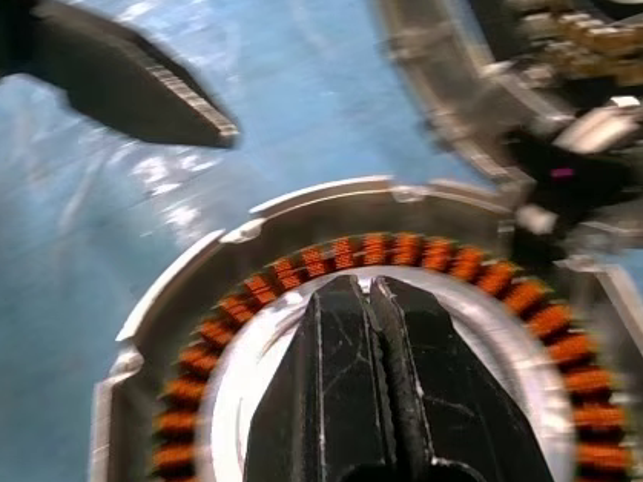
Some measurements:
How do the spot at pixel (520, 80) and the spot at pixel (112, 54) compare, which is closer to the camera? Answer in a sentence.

In the depth comparison of the spot at pixel (520, 80) and the spot at pixel (112, 54), the closer one is the spot at pixel (520, 80).

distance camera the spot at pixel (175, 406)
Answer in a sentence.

Seen from the camera, the spot at pixel (175, 406) lies at a depth of 11.2 cm.

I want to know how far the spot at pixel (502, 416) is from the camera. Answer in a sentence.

From where the picture was taken, the spot at pixel (502, 416) is about 6.8 cm away.

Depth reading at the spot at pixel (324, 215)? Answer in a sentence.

From the viewpoint of this photo, the spot at pixel (324, 215) is 12.9 cm away.

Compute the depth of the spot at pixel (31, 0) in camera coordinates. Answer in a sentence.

The depth of the spot at pixel (31, 0) is 13.8 cm.

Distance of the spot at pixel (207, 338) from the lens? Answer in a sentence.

The depth of the spot at pixel (207, 338) is 11.8 cm.

